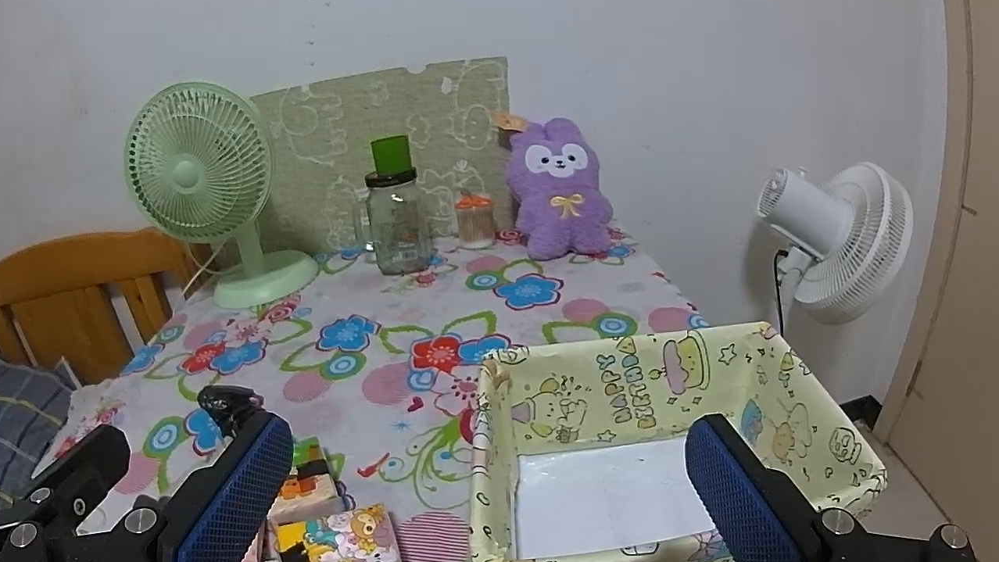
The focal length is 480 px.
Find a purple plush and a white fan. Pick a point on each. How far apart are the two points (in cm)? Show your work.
Purple plush: pixel (559, 191), depth ≈ 66.2 cm
White fan: pixel (844, 237), depth ≈ 62.9 cm
Gap in the image plane ≈ 48.6 cm
Depth gap = 66.2 − 62.9 = 3.3 cm
Straight-line distance = √(gap in the image plane² + depth gap²) = √(48.6² + 3.3²) = 48.7 cm
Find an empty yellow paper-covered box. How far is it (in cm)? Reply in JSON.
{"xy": [647, 394], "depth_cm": 30.4}
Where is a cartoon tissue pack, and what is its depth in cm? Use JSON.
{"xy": [340, 550], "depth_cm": 25.4}
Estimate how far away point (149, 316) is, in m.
0.798
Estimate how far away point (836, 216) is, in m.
0.631
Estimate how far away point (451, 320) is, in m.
0.546
